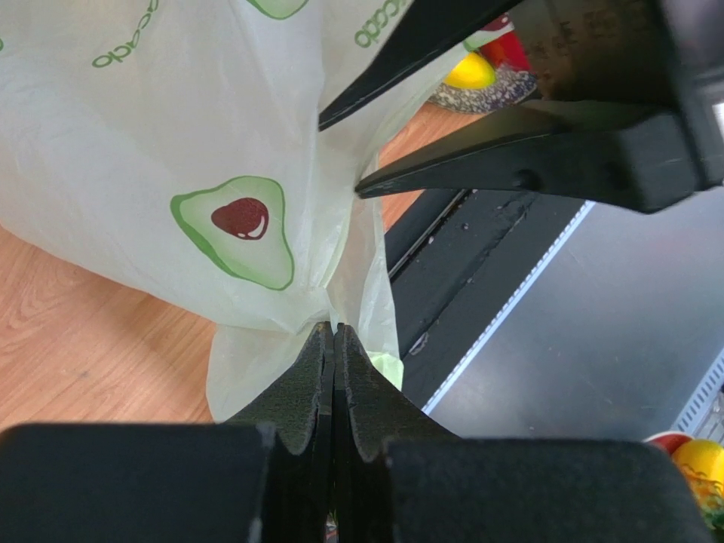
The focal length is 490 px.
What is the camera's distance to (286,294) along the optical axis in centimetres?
16.3

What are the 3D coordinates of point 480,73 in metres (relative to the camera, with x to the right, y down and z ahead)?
(0.108, -0.181, 0.455)

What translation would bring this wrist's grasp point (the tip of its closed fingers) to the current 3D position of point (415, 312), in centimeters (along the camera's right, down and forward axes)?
(6.0, 2.0, 33.8)

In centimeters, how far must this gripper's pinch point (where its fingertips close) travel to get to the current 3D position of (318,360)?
3.3

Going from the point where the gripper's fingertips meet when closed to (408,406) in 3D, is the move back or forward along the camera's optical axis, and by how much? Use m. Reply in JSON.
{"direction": "back", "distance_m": 0.058}

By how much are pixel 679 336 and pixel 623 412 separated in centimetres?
13.6

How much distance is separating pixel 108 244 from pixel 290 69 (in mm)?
99

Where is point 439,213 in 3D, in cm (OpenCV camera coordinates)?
(7.7, -5.8, 49.8)

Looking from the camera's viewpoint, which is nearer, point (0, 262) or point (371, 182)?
point (371, 182)

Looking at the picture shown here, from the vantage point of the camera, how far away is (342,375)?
107 mm

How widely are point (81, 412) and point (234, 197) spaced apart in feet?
0.921

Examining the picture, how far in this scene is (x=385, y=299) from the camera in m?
0.183

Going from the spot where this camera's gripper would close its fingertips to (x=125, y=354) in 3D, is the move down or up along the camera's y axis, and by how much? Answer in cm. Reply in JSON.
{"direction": "down", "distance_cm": 4.5}

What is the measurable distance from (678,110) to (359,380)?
0.091 meters

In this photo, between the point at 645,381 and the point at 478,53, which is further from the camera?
the point at 645,381

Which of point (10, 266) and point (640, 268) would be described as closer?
point (10, 266)

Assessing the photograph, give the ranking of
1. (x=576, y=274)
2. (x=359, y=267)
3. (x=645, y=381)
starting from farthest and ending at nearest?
(x=645, y=381) → (x=576, y=274) → (x=359, y=267)

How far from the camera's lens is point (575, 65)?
139mm

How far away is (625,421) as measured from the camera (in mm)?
641

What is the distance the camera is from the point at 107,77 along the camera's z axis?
223 millimetres

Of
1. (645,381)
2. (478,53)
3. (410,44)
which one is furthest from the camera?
(645,381)

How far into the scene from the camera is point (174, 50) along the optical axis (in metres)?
0.219

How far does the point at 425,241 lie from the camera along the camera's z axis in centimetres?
49.0

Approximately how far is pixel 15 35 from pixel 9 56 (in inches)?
0.85

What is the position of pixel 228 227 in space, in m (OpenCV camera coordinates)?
(-0.049, -0.016, 0.177)

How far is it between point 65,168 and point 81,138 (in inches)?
0.65

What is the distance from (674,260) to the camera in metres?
0.654
